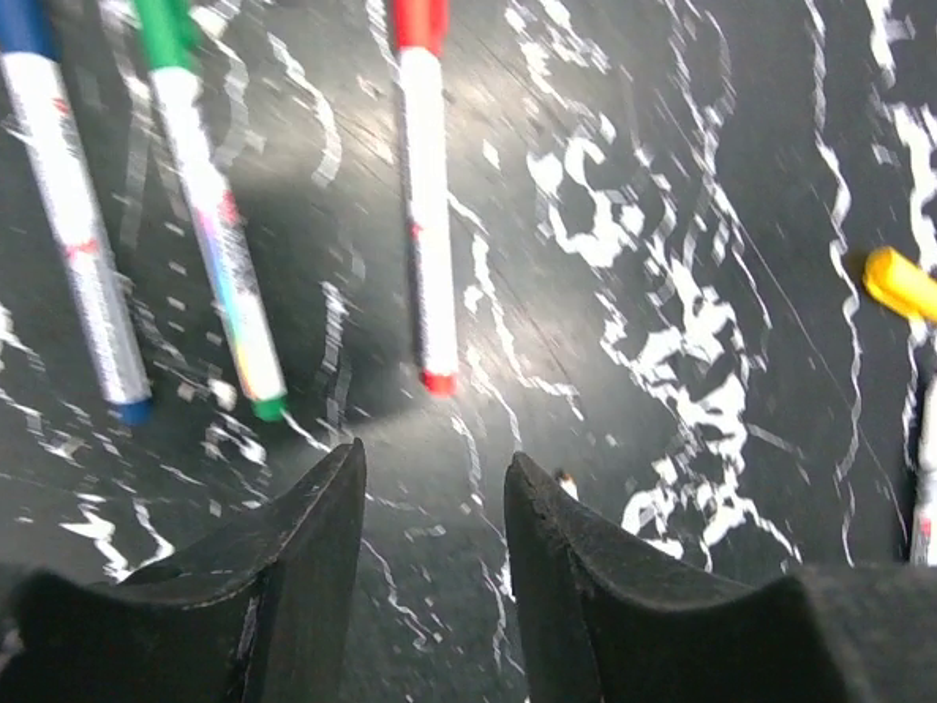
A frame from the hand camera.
Input: Passing an item from the spot of the red cap @ (410,30) to the spot of the yellow cap @ (904,288), which image direction does it move: right or left?
Output: Right
Input: If the red cap @ (410,30) tows the yellow cap @ (904,288) behind it, which way is the pair heading in the image, right or left?
Output: Left
